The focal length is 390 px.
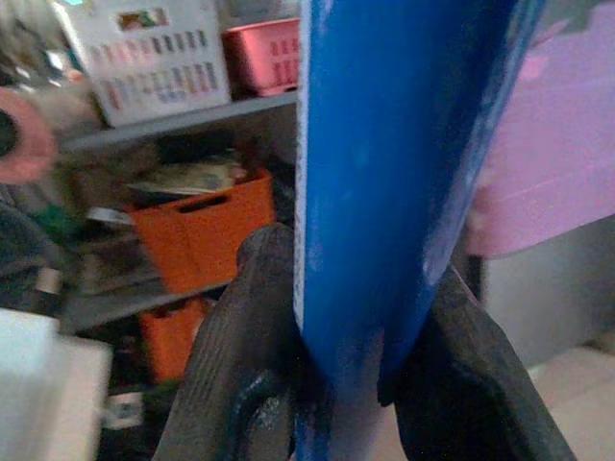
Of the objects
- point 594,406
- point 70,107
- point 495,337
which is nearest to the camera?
point 495,337

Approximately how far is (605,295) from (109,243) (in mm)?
1205

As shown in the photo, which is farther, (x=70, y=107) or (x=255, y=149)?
(x=255, y=149)

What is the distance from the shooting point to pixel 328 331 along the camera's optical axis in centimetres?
5.7

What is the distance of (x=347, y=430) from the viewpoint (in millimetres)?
73

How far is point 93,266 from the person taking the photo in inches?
34.76

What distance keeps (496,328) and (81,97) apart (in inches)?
30.92

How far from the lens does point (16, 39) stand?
32.12 inches

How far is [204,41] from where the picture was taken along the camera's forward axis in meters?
0.688

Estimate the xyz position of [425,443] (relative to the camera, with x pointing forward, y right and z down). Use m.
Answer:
(0.063, 0.019, 0.036)

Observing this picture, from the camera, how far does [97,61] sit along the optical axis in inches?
25.32

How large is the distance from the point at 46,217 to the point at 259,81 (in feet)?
1.776

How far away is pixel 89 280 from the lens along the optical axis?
88.8 cm

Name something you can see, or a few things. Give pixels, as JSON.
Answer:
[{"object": "blue shaft", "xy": [394, 173]}]

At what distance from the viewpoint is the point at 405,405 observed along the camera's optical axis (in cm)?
6.6

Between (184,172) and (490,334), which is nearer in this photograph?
(490,334)

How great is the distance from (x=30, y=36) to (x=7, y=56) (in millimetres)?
81

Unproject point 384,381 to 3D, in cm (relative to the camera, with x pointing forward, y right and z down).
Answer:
(6.5, 1.3, 2.6)
